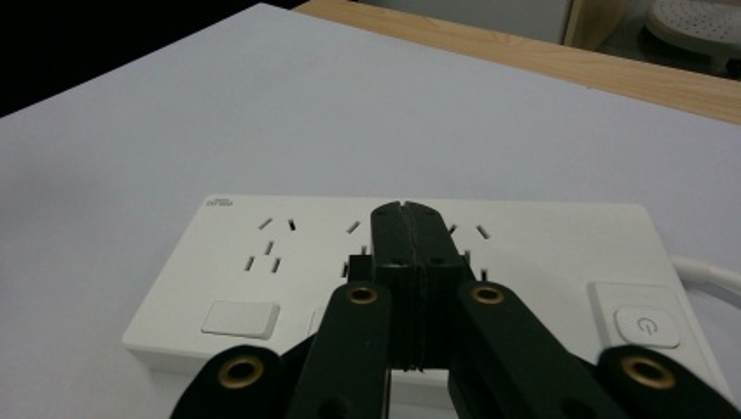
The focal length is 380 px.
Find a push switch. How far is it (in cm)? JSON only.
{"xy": [235, 318], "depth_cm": 15.0}
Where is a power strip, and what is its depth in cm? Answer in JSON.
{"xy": [254, 274], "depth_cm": 16.4}
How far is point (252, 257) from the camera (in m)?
0.172
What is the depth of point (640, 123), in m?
0.236
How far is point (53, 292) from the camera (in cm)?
20.3
